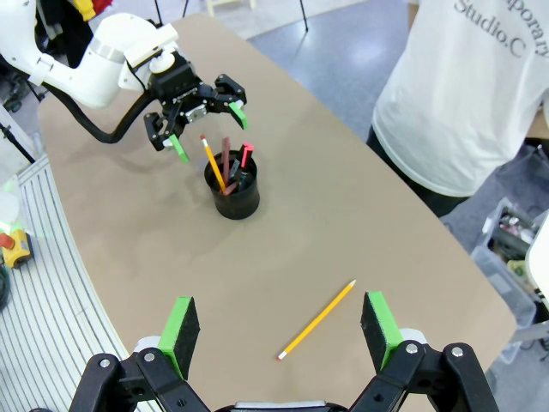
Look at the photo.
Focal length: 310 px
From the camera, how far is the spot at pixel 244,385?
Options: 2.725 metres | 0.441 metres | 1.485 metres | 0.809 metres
0.441 metres
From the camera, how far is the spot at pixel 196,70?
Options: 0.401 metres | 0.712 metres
0.712 metres
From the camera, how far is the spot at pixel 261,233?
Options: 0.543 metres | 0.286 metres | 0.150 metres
0.543 metres
